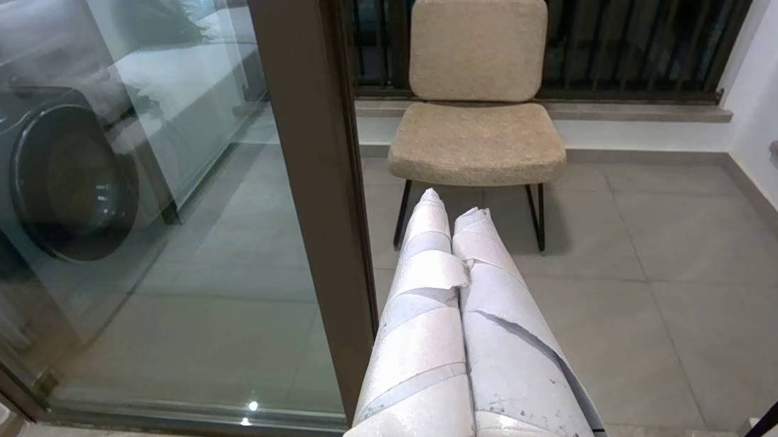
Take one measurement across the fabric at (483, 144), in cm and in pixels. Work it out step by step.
True span ~ 63.4 cm
Edge pixels: (392, 144), (562, 145)
Span in the image = sqrt((562 - 392)**2 + (145 - 144)**2) = 170 px
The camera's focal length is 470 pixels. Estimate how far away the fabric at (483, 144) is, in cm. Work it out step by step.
Distance = focal length * true span / span in the image = 470 * 63.4 / 170 = 175.3 cm
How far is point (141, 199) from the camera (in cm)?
76.1
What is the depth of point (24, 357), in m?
1.16
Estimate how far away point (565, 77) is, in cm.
225.3
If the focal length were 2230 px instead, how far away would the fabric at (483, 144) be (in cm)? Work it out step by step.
Distance = focal length * true span / span in the image = 2230 * 63.4 / 170 = 831.7 cm
